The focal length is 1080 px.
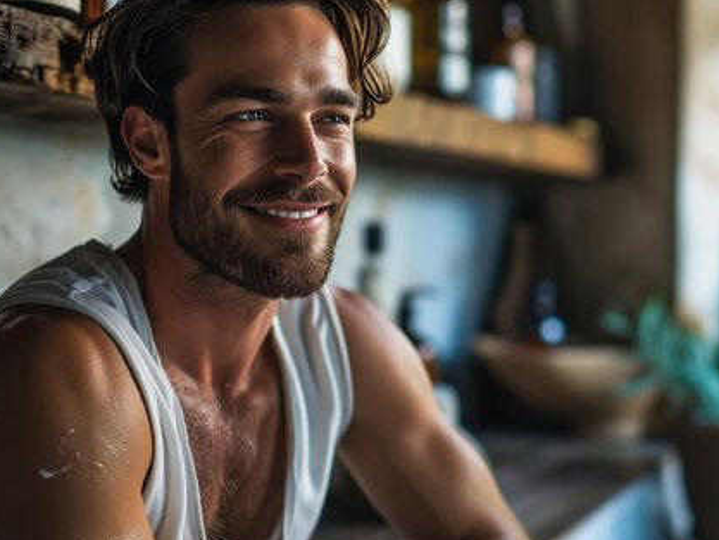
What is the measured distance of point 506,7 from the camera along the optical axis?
6.83 feet

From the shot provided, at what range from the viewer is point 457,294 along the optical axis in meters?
2.09

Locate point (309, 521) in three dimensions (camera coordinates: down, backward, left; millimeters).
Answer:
(236, -1009, 47)

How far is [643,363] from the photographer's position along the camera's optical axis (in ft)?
6.32

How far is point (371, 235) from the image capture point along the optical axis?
1667 mm

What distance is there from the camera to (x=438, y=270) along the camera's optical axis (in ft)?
6.59

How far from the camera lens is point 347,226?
1.67 m

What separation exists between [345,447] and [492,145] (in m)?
0.74

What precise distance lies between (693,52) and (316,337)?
4.46 feet

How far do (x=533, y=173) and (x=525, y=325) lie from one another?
0.33 metres

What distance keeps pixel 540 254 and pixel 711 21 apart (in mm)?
573

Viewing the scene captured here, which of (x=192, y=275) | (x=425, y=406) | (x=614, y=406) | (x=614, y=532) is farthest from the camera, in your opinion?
(x=614, y=406)

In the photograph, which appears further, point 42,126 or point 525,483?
point 525,483

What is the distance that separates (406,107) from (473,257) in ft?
2.52

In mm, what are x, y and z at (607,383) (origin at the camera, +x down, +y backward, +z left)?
(207, -1938, -452)

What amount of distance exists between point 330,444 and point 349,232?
718 mm

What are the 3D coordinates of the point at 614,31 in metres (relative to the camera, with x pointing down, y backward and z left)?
(-0.49, -2.19, -0.52)

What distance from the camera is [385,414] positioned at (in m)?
1.06

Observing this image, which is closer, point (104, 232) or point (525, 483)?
point (104, 232)

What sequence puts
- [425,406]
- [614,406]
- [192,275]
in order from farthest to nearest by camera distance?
[614,406]
[425,406]
[192,275]

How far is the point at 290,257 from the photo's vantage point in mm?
828

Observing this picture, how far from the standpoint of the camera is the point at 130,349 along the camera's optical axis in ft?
2.59

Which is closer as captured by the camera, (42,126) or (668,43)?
(42,126)
